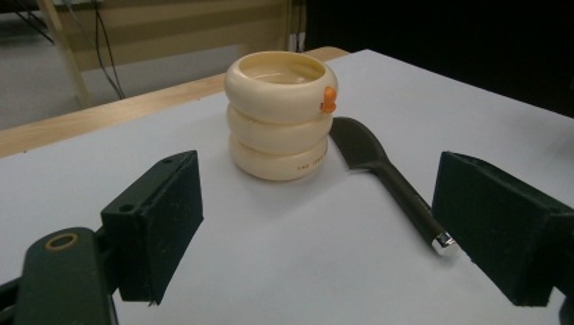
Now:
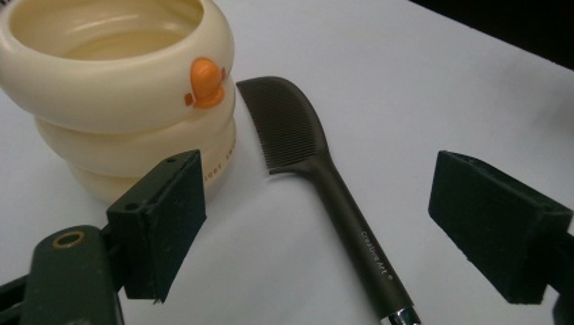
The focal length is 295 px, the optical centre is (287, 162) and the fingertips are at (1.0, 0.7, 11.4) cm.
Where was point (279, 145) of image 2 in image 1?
[353, 153]
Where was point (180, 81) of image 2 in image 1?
[317, 97]
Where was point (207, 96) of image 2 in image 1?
[329, 106]
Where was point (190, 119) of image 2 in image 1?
[314, 121]
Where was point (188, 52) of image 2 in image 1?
[322, 84]
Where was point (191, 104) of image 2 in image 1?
[321, 109]
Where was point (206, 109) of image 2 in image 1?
[327, 113]
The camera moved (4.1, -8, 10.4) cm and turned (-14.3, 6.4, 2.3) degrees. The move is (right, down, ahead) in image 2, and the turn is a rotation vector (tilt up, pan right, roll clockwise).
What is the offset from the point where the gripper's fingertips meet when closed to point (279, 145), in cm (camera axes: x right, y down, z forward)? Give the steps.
Match in image 1: (353, 153)
Lens distortion: small
Without the rotation = (353, 153) rotated by (14.3, -6.4, -2.3) degrees = (319, 76)
Shift in y = 76 - 145 = -69 px
Pixels from centre = 76 - 162 = -86 px
Depth = (focal length · move down - pixels from centre · move ahead) / shift = (295 · (-8) - (-86) · 10.4) / (-69) = (-2360 - (-894.4)) / (-69) = -1465.6 / (-69) = 21.2 cm
Right of the camera = (x - centre x) · depth / focal length = (279 - 287) · 21.2 / 295 = -0.6 cm
Down from the camera = (y - centre y) · depth / focal length = (145 - 162) · 21.2 / 295 = -1.2 cm
From the fingertips = (right, down, depth) - fingertips = (-0.6, -1.2, 21.2) - (1.0, 0.7, 11.4) = (-1.6, -1.9, 9.8) cm
Between the fingers? no
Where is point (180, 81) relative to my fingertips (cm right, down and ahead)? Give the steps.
Match in image 1: (317, 97)
Lens distortion: small
Without the rotation = (317, 97) rotated by (14.3, -6.4, -2.3) degrees = (281, 13)
Shift in x = 281 - 180 = 101 px
Pixels from centre = 281 - 287 = -6 px
Depth = (focal length · move right - pixels from centre · move ahead) / shift = (295 · 4.1 - (-6) · 10.4) / 101 = (1209.5 - (-62.4)) / 101 = 1271.9 / 101 = 12.6 cm
Right of the camera = (x - centre x) · depth / focal length = (180 - 287) · 12.6 / 295 = -4.6 cm
Down from the camera = (y - centre y) · depth / focal length = (81 - 162) · 12.6 / 295 = -3.5 cm
From the fingertips = (right, down, depth) - fingertips = (-4.6, -3.5, 12.6) - (1.0, 0.7, 11.4) = (-5.6, -4.2, 1.2) cm
Between the fingers? no
